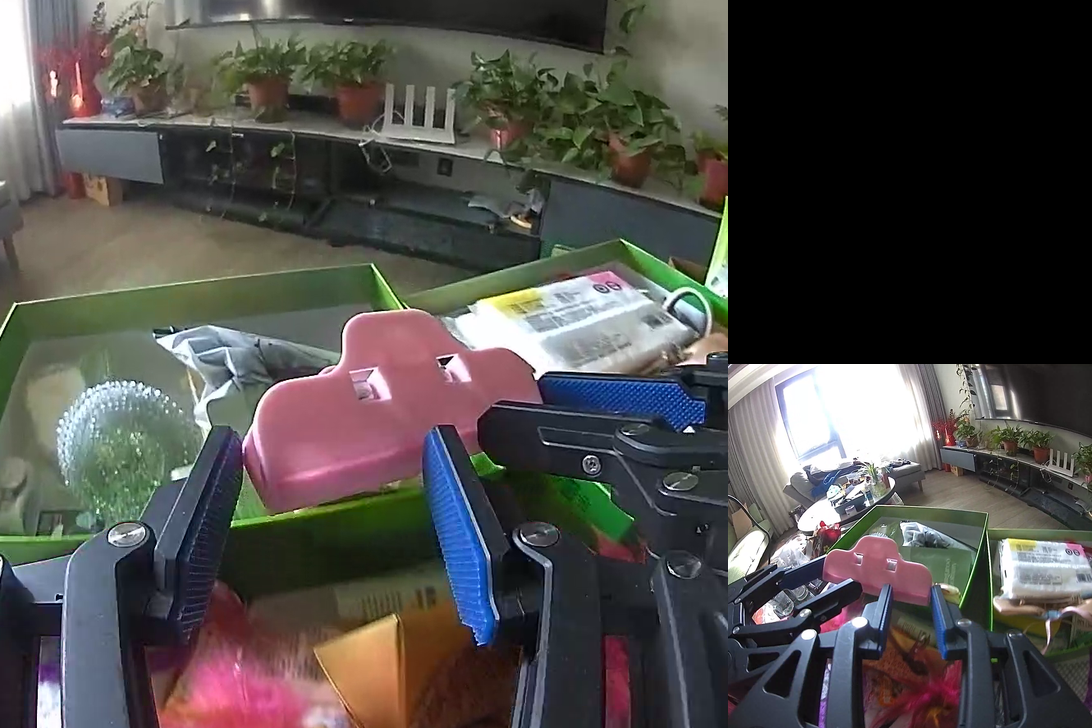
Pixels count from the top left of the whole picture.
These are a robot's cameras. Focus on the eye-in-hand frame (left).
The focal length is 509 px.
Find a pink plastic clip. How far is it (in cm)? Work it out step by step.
Position in the image: (388, 404)
Opposite edges: (346, 323), (414, 476)
Size in the image = √((414 − 346)² + (476 − 323)²) = 167 px
True size ≈ 4.6 cm
Distance from the camera = focal length × true size / size in the image = 509 × 4.6 / 167 = 14.0 cm
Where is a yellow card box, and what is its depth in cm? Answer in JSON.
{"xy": [405, 650], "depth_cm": 13.5}
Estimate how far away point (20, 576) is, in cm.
6.4
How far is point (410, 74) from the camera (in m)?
1.534
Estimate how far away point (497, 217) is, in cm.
153.0
